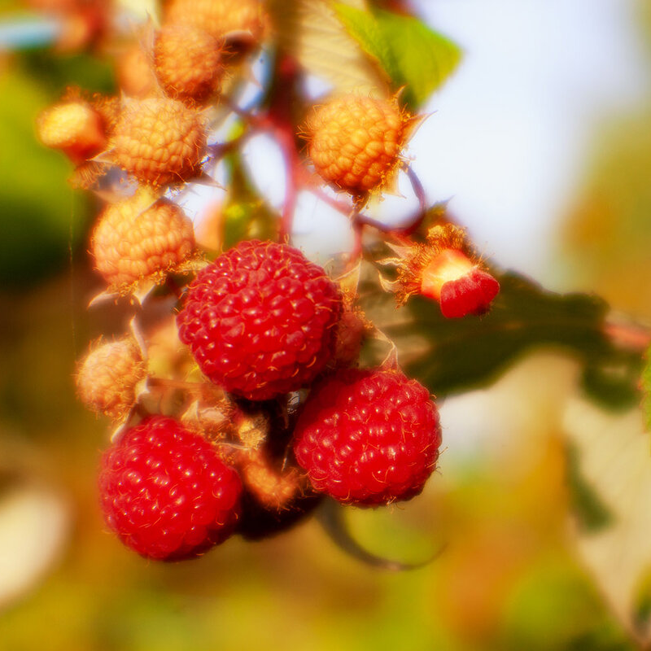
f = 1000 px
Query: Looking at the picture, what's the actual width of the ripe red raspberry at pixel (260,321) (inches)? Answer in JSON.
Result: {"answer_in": 0.7}
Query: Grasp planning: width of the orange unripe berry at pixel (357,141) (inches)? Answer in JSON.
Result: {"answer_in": 0.5}
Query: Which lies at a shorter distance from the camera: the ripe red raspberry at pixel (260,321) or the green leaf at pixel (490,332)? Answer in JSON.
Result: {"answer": "ripe red raspberry"}
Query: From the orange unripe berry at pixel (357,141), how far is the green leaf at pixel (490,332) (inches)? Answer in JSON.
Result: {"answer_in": 1.8}
